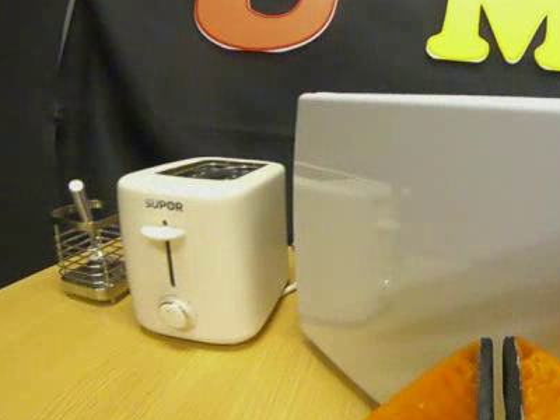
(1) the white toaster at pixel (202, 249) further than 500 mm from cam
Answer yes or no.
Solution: No.
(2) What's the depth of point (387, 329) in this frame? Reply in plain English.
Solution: The range from the camera to point (387, 329) is 240 mm.
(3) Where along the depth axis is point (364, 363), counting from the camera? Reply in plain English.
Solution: The depth of point (364, 363) is 279 mm.
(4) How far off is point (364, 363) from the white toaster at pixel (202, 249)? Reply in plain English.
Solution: The distance from the white toaster at pixel (202, 249) to point (364, 363) is 159 mm.
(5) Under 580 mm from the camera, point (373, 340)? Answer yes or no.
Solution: Yes.
